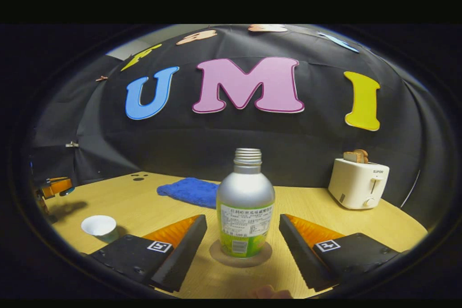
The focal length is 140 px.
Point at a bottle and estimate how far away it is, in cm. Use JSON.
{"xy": [245, 204], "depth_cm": 13.1}
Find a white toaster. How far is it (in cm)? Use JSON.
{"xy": [357, 182], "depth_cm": 28.8}
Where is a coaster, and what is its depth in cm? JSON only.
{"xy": [241, 262], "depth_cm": 17.0}
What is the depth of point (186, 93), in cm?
44.5
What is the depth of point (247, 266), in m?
0.163
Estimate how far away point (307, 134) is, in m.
0.440
